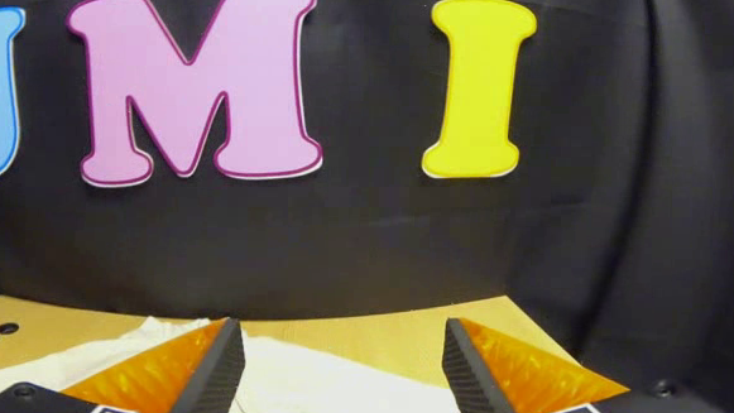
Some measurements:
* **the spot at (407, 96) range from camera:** 55.5 cm
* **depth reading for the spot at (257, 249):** 61.9 cm
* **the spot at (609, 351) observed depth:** 64.8 cm
